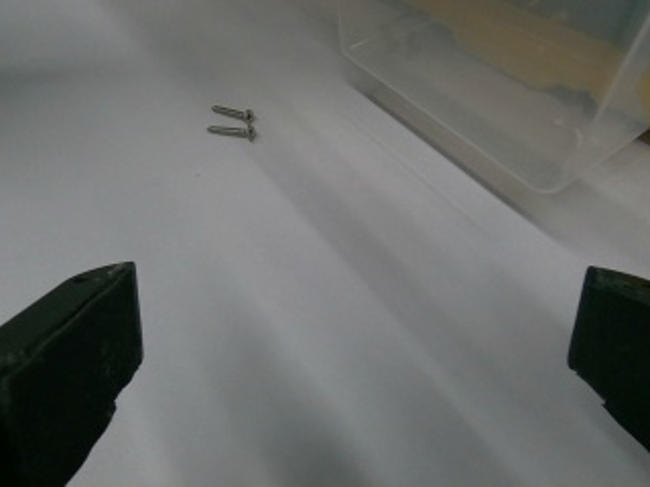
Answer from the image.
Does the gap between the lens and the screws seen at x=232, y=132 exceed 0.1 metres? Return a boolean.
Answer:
True
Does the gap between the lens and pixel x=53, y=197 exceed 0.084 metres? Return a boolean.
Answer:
True
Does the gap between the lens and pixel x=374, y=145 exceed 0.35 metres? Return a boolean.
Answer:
False
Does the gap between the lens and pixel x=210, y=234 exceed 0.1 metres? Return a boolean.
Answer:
True
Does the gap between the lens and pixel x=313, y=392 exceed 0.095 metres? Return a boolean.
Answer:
True
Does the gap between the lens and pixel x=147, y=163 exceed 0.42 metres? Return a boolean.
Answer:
False
